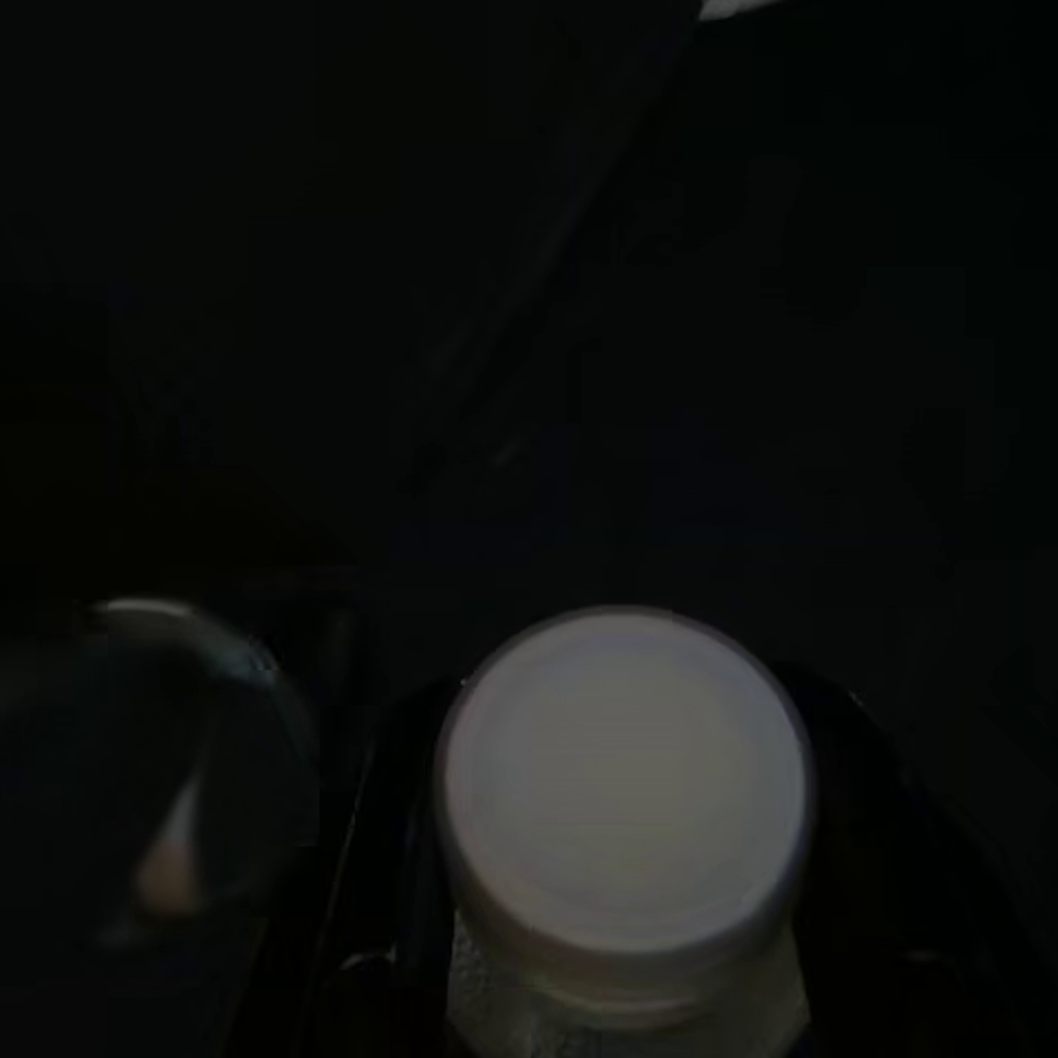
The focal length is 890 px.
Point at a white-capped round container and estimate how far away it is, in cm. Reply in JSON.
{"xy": [627, 781], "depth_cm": 7.2}
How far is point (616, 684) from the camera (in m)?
0.079
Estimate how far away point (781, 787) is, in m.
0.071
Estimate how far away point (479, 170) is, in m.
0.643
